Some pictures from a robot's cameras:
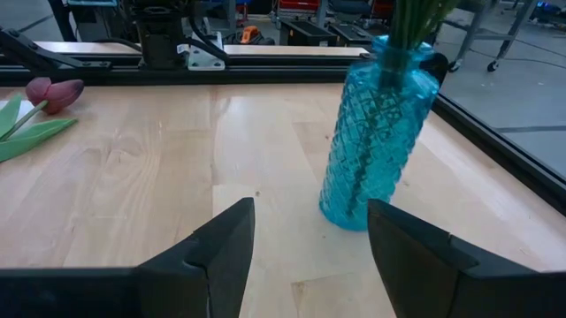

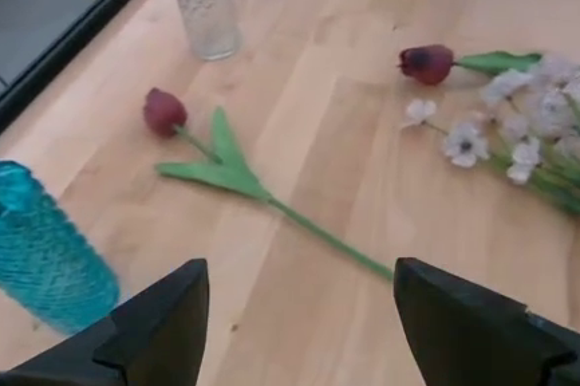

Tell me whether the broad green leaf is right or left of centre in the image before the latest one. left
